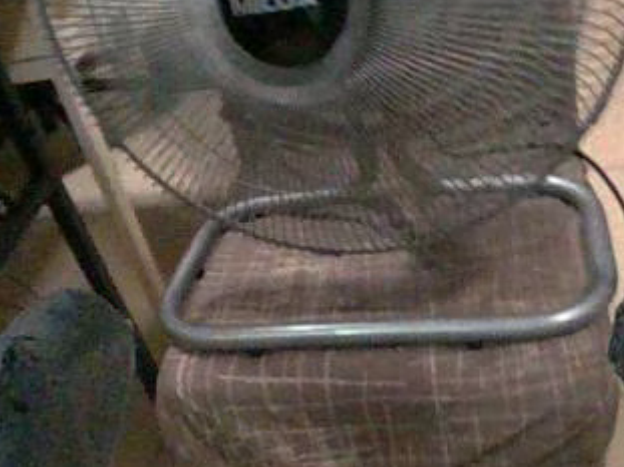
Query: quick q: the spot at pixel (31, 323) under 0.05 m from the cam?
Result: no
Query: quick q: the spot at pixel (9, 35) under 1 m from the cam?
Result: yes
Query: quick q: the spot at pixel (61, 1) under 1 m from the cam?
Result: yes
Query: quick q: the spot at pixel (546, 173) under 0.8 m from the cam?
Result: yes
Query: quick q: the spot at pixel (316, 69) under 0.3 m from the cam?
Result: no
Query: quick q: the spot at pixel (602, 319) under 0.9 m from the cam?
Result: yes
Query: Is distance camera to the spot at pixel (75, 429) smaller than 0.2 m?
Result: yes
Query: Estimate the distance that separates the spot at pixel (602, 319) and the spot at pixel (316, 69). In metres, please.
Result: roughly 0.283 m
